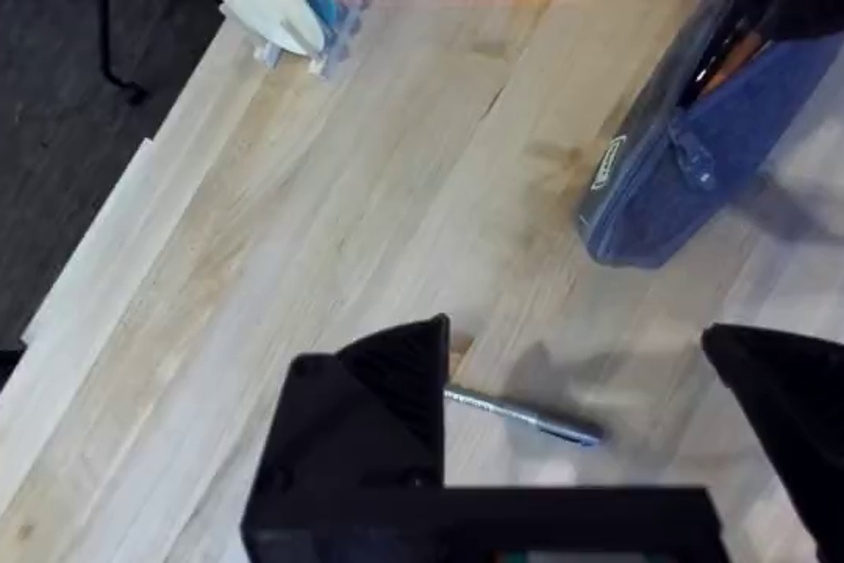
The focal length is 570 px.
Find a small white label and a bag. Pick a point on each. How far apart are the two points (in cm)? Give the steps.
Small white label: pixel (618, 141), depth ~ 36.5 cm
Bag: pixel (688, 154), depth ~ 33.6 cm
Gap across the image ~ 3.6 cm
Depth gap = 36.5 - 33.6 = 2.9 cm
Distance = sqrt(gap across the image**2 + depth gap**2) = sqrt(3.6**2 + 2.9**2) = 4.6 cm
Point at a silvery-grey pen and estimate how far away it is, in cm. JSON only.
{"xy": [572, 430], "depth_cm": 39.4}
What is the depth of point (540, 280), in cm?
42.9
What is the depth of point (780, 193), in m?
0.39
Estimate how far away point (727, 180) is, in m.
0.36
